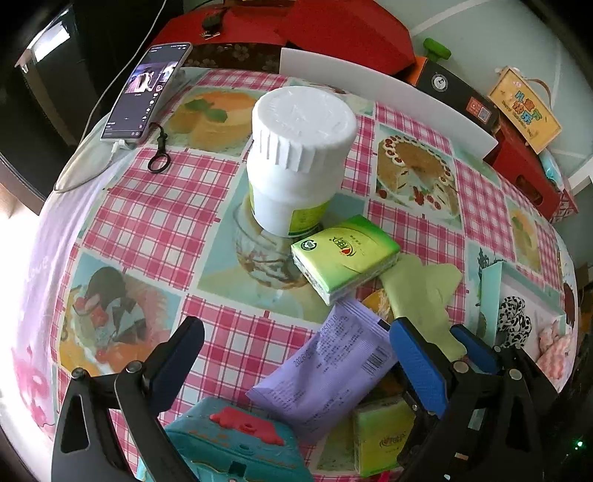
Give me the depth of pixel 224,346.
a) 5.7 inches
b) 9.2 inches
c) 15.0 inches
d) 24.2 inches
a) 5.7 inches
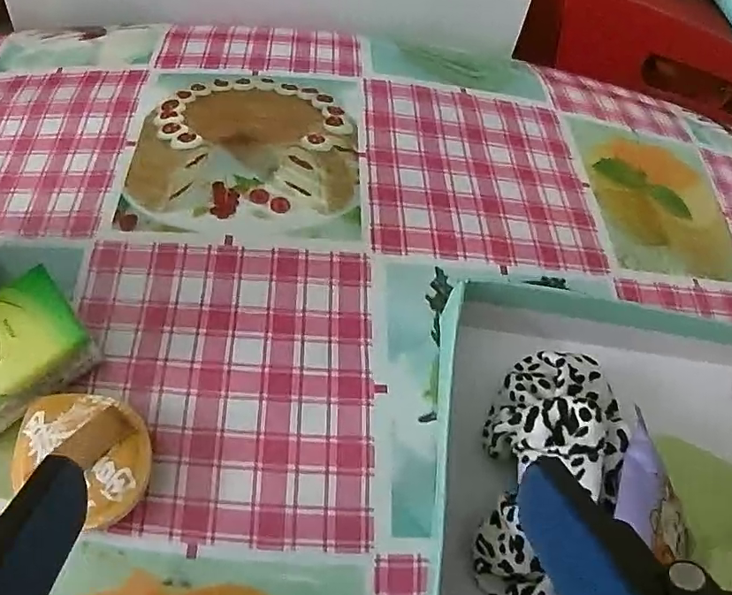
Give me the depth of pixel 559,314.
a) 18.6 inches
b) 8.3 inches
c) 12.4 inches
b) 8.3 inches
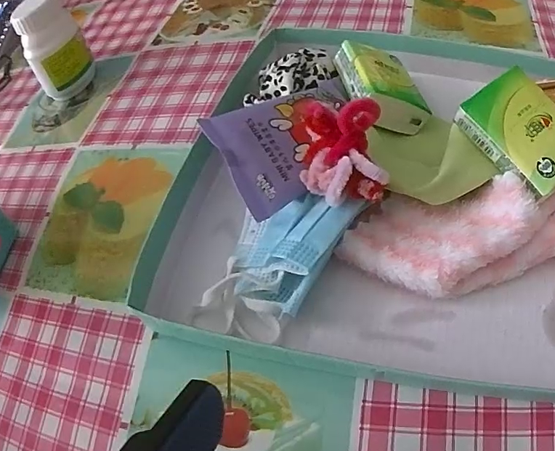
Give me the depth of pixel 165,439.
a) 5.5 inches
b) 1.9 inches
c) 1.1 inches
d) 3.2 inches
d) 3.2 inches
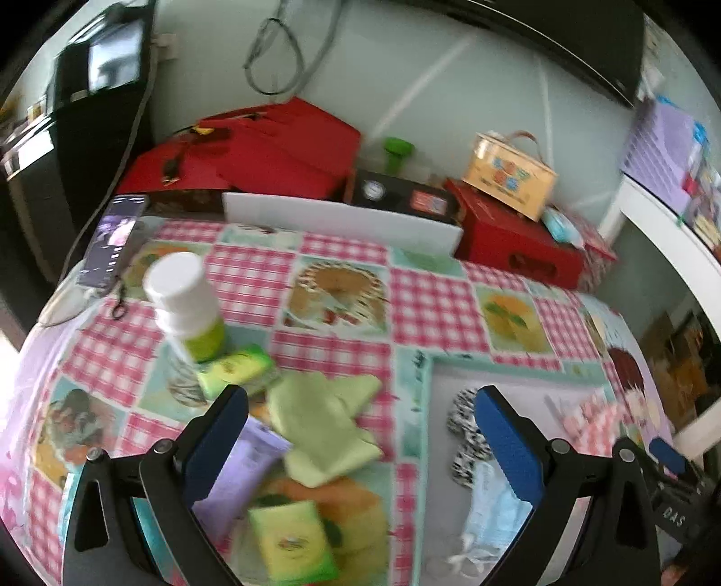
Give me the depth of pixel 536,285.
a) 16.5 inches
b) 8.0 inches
a) 16.5 inches
